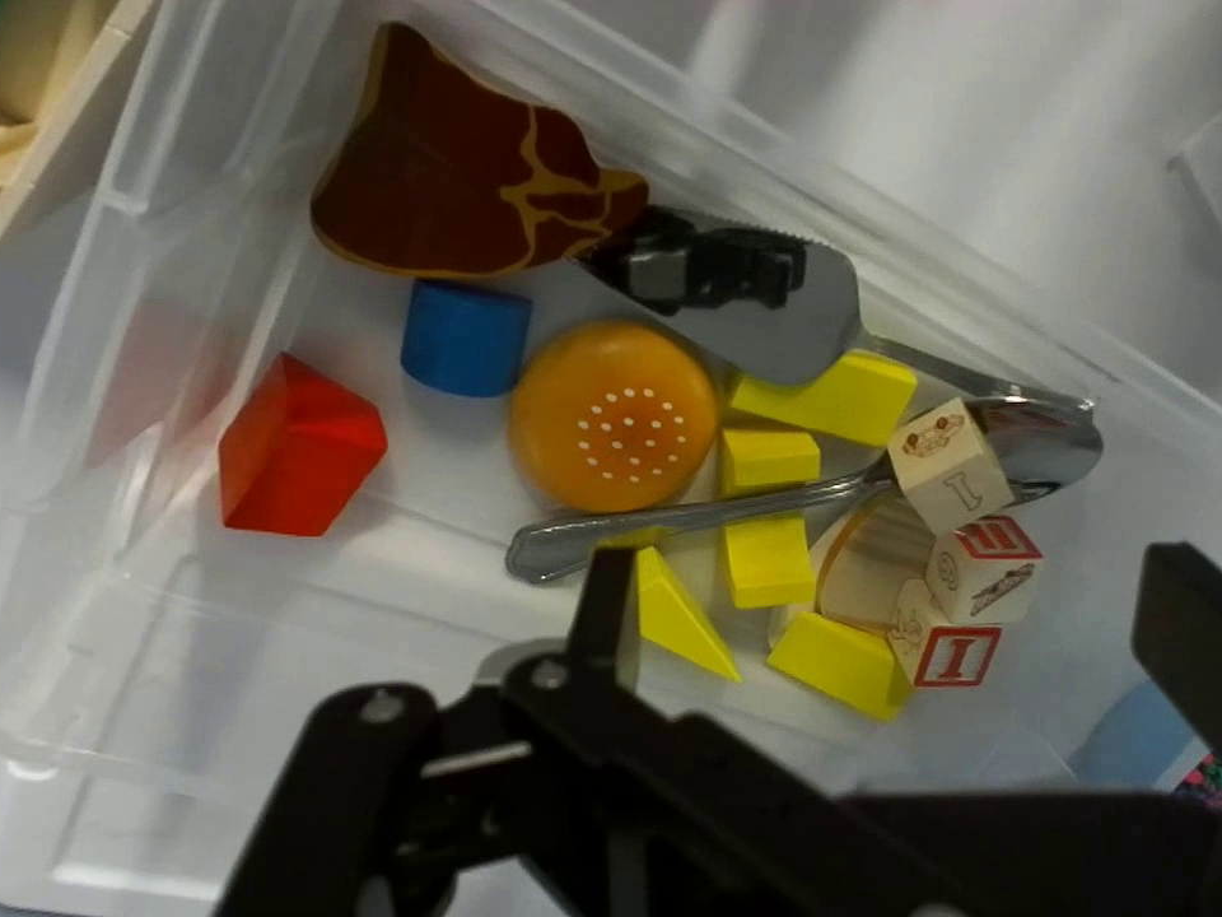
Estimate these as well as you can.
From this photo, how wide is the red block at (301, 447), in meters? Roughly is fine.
0.04 meters
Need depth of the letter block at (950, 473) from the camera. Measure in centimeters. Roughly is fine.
32 centimeters
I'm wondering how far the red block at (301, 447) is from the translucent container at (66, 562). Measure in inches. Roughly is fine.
4 inches
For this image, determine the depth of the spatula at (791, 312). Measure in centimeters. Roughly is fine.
30 centimeters
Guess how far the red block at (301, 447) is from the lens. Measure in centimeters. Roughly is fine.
27 centimeters
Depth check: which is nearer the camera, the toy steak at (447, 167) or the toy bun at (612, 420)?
The toy steak
